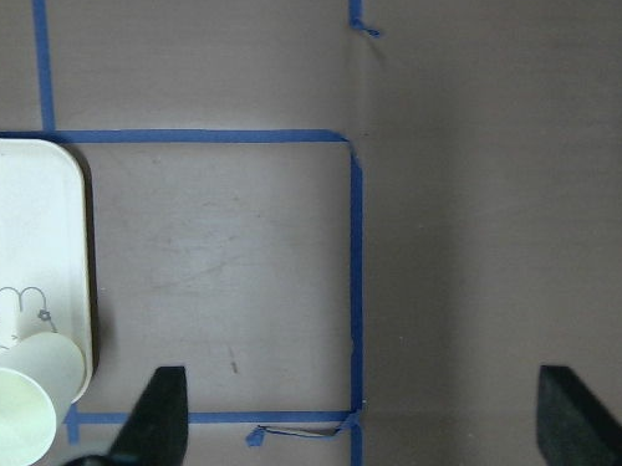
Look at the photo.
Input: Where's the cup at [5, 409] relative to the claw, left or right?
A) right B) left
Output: B) left
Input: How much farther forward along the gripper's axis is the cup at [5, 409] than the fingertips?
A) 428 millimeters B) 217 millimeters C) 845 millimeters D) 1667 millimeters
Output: B) 217 millimeters
